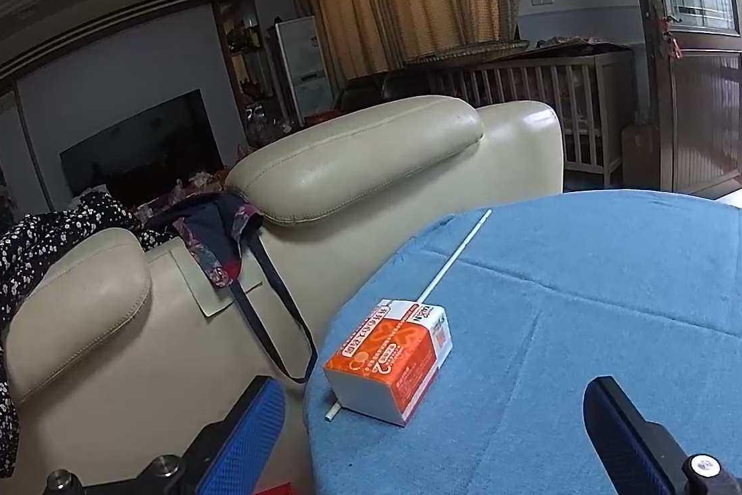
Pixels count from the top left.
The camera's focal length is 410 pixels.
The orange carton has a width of 10.5 cm.
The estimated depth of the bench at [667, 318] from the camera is 47.7 cm.
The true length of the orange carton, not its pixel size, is 14.9 cm.
